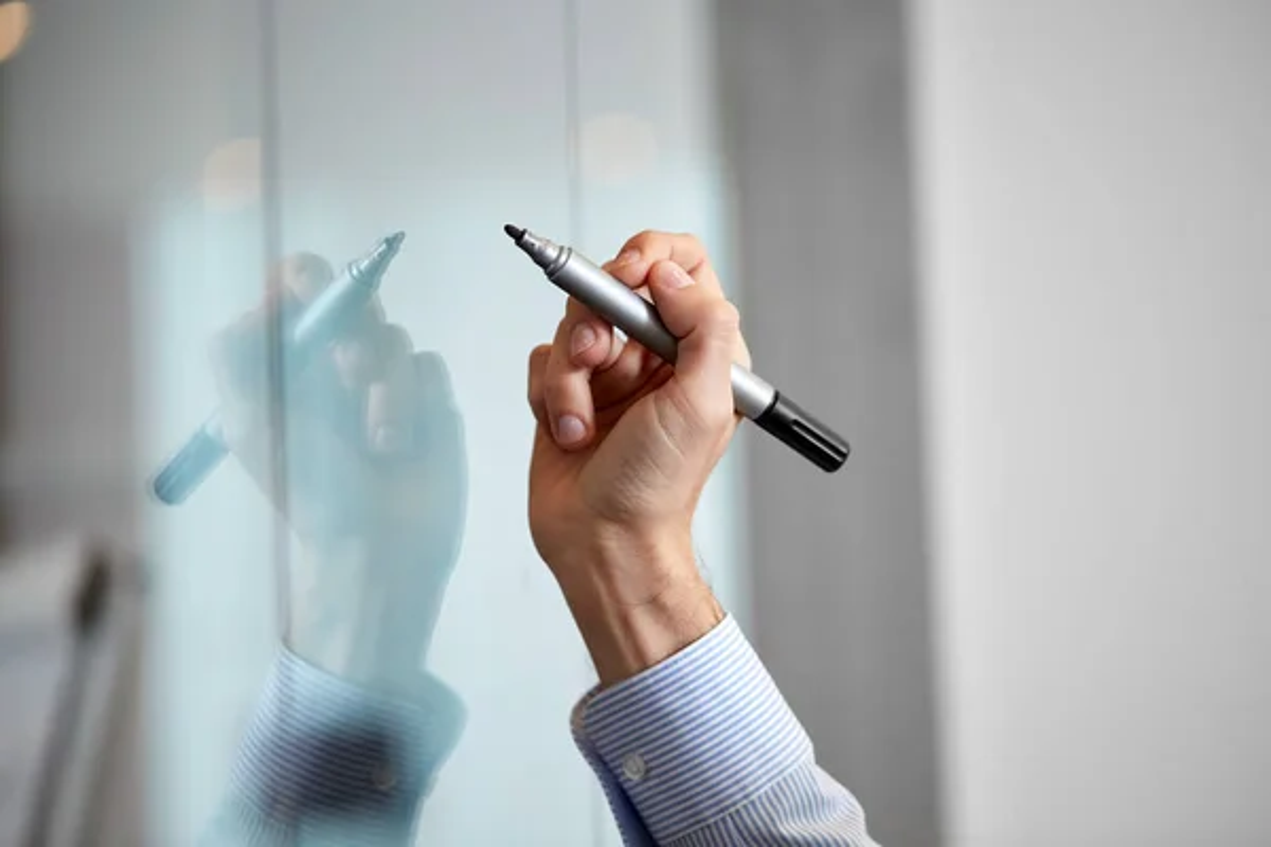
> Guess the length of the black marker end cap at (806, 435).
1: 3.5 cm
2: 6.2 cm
1
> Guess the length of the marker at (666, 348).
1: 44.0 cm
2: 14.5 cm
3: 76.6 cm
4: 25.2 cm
2
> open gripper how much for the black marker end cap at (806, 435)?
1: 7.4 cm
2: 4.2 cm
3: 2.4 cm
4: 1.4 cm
4
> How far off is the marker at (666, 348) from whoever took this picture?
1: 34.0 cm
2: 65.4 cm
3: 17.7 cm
2
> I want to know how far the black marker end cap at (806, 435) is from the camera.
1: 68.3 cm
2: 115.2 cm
1
